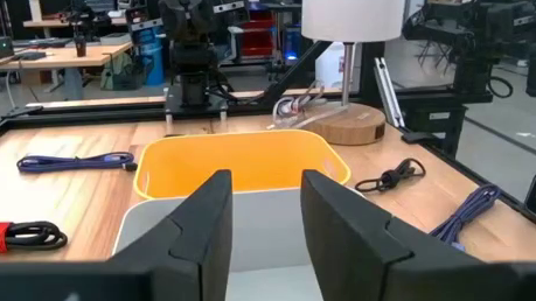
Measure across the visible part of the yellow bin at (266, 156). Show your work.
Physical span ≈ 21.2 cm
Edge pixels: (138, 169), (337, 154)
Span in pixels = √((337 − 138)² + (169 − 154)²) = 200 px
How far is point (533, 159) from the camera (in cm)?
242.9
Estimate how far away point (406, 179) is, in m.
0.514
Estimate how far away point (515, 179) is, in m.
2.185
